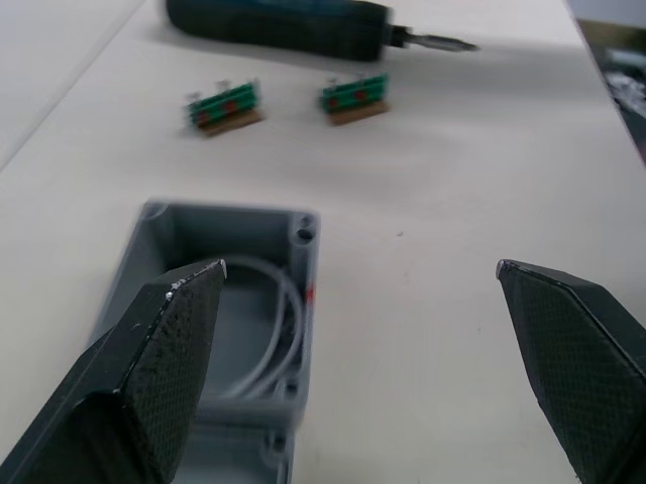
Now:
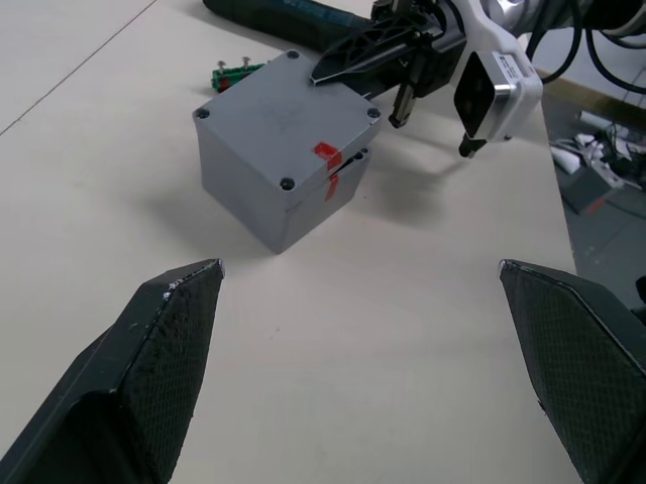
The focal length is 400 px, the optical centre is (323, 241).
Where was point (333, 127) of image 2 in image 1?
moved
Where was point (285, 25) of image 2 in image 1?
[267, 30]
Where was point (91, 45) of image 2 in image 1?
[46, 102]
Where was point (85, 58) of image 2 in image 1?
[40, 120]
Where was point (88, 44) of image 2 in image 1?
[43, 102]
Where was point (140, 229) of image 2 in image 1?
hidden
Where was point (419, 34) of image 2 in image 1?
moved
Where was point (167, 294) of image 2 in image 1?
on the gripper
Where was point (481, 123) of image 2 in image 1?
moved
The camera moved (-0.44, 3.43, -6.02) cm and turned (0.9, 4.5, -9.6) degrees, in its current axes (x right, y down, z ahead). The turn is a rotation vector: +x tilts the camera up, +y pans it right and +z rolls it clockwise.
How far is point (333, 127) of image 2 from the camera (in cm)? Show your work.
Same point in image 1: it moved, so can't triangulate
Depth ≈ 21.2 cm
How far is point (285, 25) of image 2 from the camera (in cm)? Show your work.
Same point in image 1: (267, 30)
Lens distortion: small
With the camera's turn undone = (267, 30) rotated by (-0.9, -4.5, 9.6) degrees = (271, 27)
Disparity in x = 271 - 285 = -14 px
Pixels from centre = 271 - 323 = -52 px
Depth = (focal length × move right - pixels from centre × move ahead) / disparity = (400 × (-0.44) - (-52) × (-6.02)) / (-14) = (-176 - 313.04) / (-14) = -489.04 / (-14) = 34.9 cm
